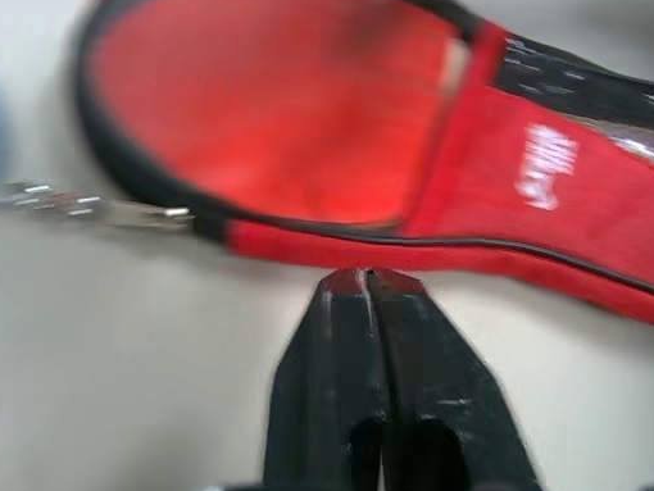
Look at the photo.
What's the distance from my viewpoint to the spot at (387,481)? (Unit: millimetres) ~64 mm
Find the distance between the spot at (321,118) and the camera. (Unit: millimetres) ~186 mm
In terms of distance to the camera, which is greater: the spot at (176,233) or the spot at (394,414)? the spot at (176,233)
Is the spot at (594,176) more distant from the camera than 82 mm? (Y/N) Y
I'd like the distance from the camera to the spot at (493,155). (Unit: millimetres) ~181 mm
